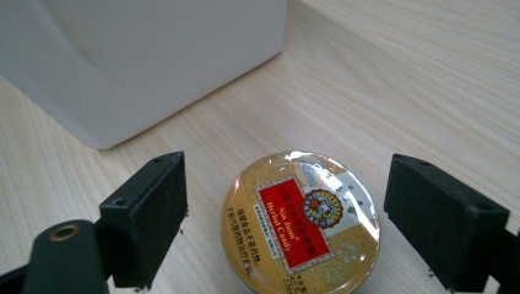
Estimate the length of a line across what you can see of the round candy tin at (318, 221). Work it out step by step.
Actual size ≈ 6.7 cm
Edges: (222, 221), (378, 221)
Size in pixels = 378 - 222 = 156 px
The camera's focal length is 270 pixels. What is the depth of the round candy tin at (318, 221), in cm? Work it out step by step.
Distance = focal length * actual size / size in pixels = 270 * 6.7 / 156 = 11.6 cm
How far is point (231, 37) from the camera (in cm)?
16.7
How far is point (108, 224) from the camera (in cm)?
6.3
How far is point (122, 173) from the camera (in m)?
0.165
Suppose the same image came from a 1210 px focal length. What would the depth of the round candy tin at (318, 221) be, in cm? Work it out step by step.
Distance = focal length * actual size / size in pixels = 1210 * 6.7 / 156 = 52.0 cm
